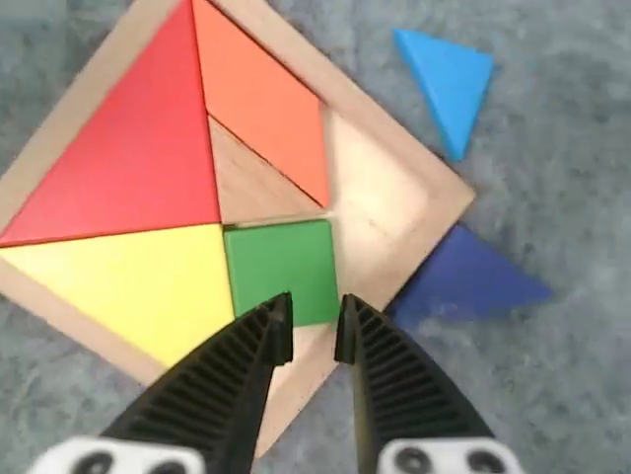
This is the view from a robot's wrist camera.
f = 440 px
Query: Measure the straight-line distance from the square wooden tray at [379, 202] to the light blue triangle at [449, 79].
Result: ~4.7cm
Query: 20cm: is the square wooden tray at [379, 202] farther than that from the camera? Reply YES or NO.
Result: NO
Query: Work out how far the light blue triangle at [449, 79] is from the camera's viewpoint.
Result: ~14.7cm
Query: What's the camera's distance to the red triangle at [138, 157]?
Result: ~14.4cm
